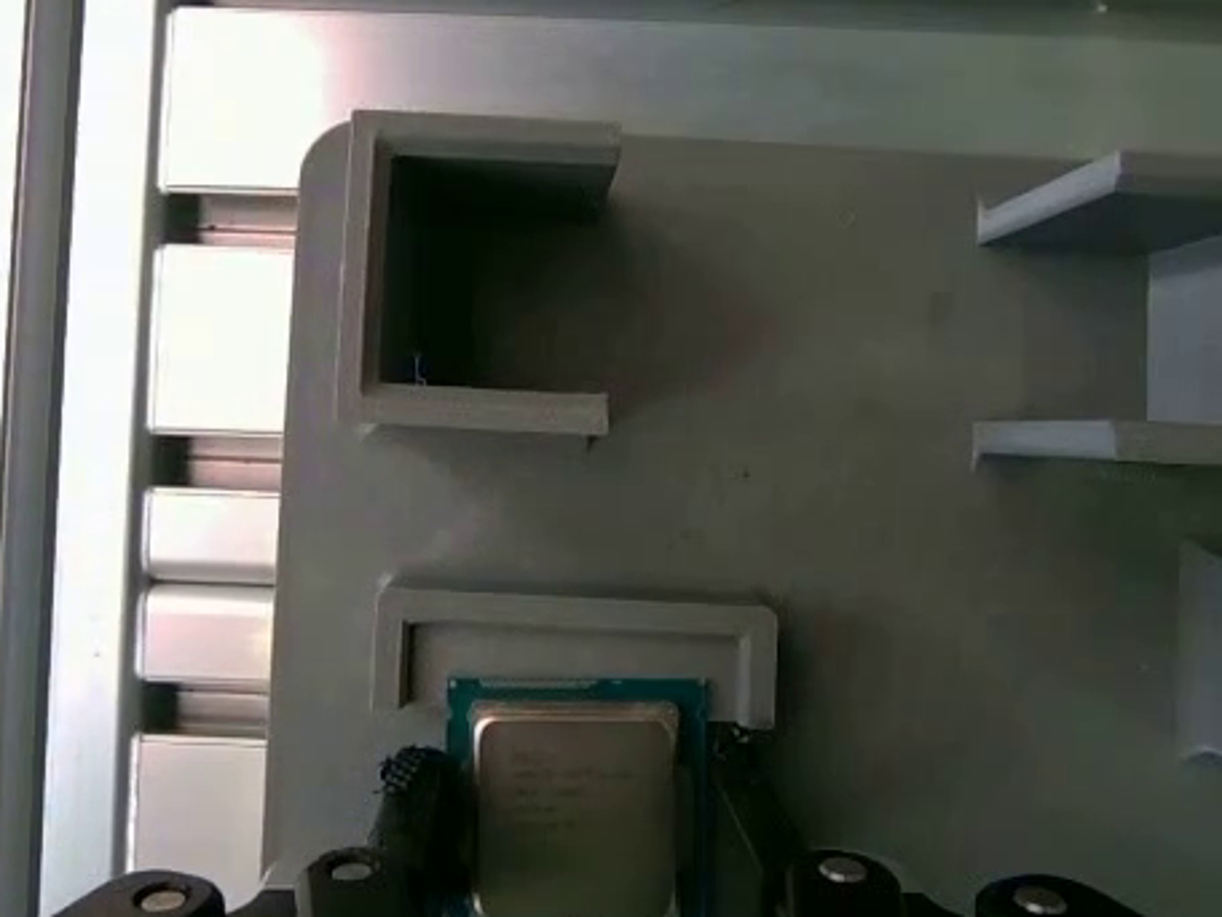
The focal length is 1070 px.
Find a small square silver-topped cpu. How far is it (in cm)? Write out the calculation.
Location: (572, 773)
Opposite edges: (478, 816), (676, 816)
Size in the image = 676 − 478 = 198 px
Actual size ≈ 2.8 cm
Distance from the camera = focal length × actual size / size in the image = 1070 × 2.8 / 198 = 15.1 cm
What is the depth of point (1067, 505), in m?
0.165
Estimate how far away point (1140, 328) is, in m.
0.166
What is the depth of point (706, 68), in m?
0.175
